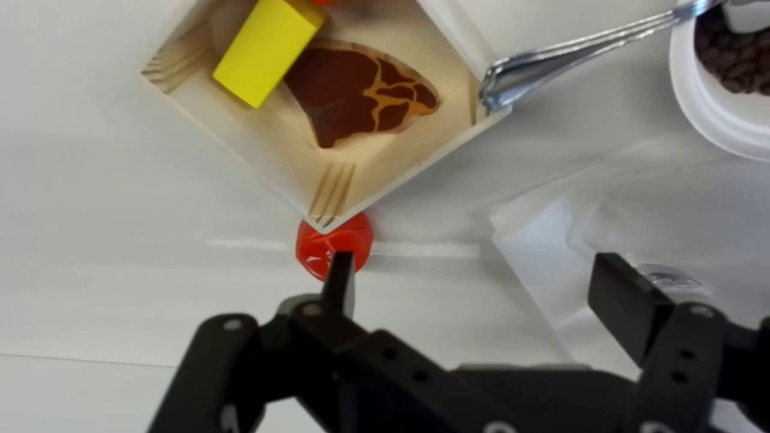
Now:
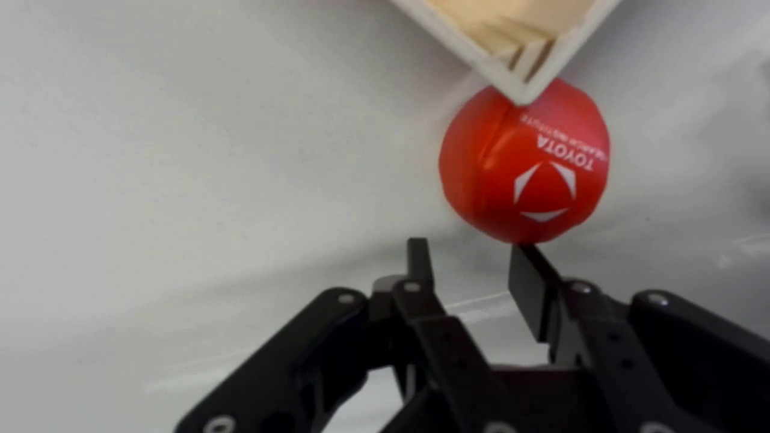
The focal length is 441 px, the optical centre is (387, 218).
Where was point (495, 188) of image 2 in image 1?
[321, 252]
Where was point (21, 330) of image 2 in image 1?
[78, 237]
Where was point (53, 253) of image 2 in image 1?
[104, 206]
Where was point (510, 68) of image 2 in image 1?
[316, 222]
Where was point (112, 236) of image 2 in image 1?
[137, 206]
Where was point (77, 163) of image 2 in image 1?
[125, 170]
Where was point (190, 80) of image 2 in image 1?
[192, 150]
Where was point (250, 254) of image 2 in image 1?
[212, 232]
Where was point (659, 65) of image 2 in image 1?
[437, 201]
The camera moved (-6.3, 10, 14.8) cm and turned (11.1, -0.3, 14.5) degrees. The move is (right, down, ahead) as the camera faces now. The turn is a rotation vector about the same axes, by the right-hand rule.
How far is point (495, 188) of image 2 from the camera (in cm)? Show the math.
Same point in image 1: (321, 252)
Lens distortion: small
Without the rotation = (321, 252) rotated by (-11.1, 0.3, -14.5) degrees = (343, 355)
Shift in y = 355 - 188 = 167 px
Pixels from centre = 355 - 218 = 137 px
Depth = (focal length * move down - pixels from centre * move ahead) / shift = (441 * 10 - 137 * 14.8) / 167 = (4410 - 2027.6) / 167 = 2382.4 / 167 = 14.3 cm
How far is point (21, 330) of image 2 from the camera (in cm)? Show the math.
Same point in image 1: (78, 237)
Lens distortion: small
Without the rotation = (78, 237) rotated by (-11.1, 0.3, -14.5) degrees = (94, 404)
Shift in y = 404 - 330 = 74 px
Pixels from centre = 404 - 218 = 186 px
Depth = (focal length * move down - pixels from centre * move ahead) / shift = (441 * 10 - 186 * 14.8) / 74 = (4410 - 2752.8) / 74 = 1657.2 / 74 = 22.4 cm
